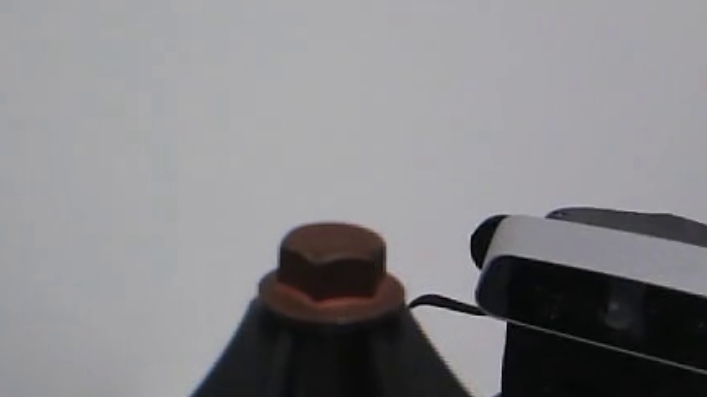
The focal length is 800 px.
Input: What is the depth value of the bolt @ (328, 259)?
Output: 10.5cm
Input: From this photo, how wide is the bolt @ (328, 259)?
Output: 1.4cm
